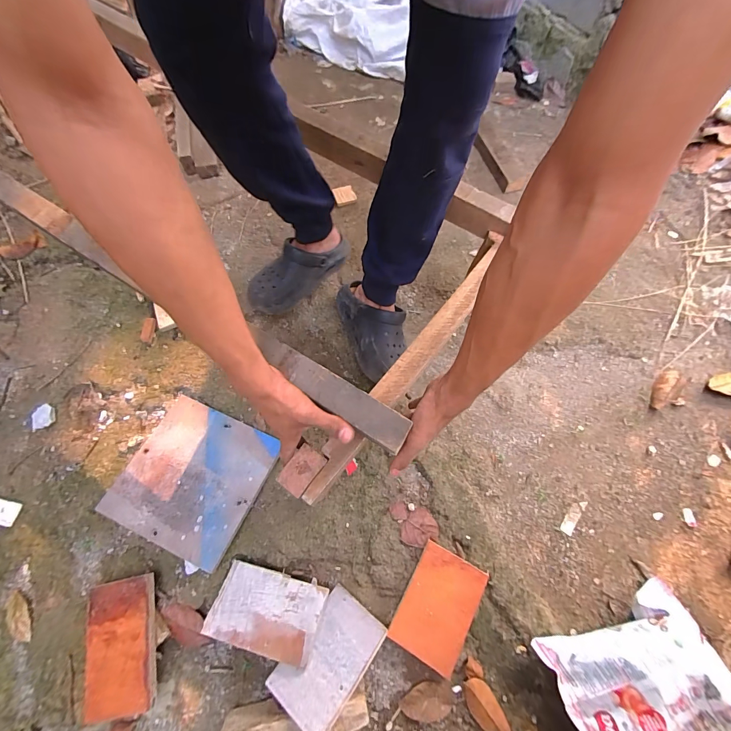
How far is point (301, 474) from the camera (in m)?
0.45
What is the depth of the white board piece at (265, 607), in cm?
57.8
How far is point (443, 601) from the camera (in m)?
0.58
